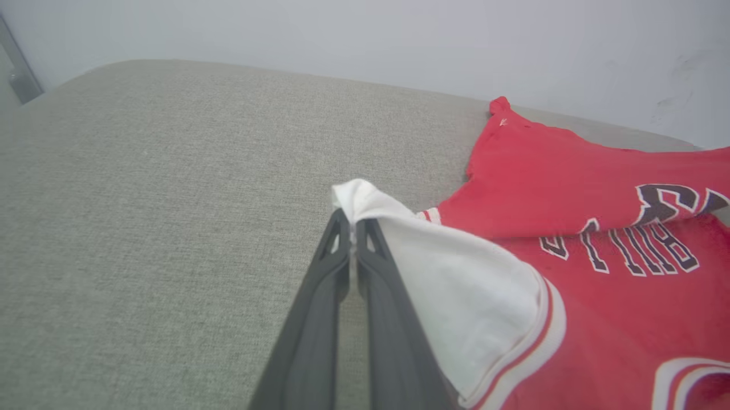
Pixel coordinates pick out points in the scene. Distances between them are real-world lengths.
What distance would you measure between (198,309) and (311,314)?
12.4cm

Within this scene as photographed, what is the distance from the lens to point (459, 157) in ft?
0.936

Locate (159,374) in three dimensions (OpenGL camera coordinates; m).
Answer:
(-0.101, -0.088, -0.130)

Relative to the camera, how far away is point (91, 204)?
18.4 cm

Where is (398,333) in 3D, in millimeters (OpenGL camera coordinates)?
(7, -30, -61)

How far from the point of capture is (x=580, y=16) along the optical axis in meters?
0.521

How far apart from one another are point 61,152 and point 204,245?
0.552 ft

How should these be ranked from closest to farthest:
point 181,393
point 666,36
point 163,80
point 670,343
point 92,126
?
point 181,393 < point 670,343 < point 92,126 < point 163,80 < point 666,36

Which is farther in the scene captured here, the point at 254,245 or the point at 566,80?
the point at 566,80

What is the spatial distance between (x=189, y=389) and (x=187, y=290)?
0.051m

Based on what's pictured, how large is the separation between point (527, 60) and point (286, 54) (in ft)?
1.631

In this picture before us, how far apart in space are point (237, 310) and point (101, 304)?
7.3cm

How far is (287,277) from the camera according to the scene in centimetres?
17.0

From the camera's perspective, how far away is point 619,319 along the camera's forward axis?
18.1cm

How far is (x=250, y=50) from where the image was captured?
55.1cm

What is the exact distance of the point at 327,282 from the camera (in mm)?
70

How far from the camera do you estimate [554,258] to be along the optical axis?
8.18 inches

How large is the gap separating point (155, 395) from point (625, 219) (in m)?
0.324

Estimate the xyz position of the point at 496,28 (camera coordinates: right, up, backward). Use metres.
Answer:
(0.254, 0.326, -0.535)

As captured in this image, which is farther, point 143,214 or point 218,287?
point 143,214

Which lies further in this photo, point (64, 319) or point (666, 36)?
point (666, 36)

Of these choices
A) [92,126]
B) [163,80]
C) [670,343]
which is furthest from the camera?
[163,80]

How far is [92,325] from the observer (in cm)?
13.7
